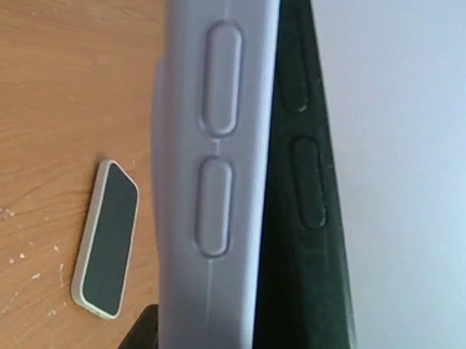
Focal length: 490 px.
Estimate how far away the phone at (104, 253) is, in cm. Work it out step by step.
Actual size ≈ 15.2 cm
Opposite edges: (93, 312), (121, 169)
Size in the image = √((121 - 93)² + (312 - 169)²) = 146 px
Distance from the camera = focal length × actual size / size in the image = 490 × 15.2 / 146 = 51.0 cm
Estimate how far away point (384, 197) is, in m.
0.791
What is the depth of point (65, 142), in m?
0.456
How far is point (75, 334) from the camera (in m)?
0.433
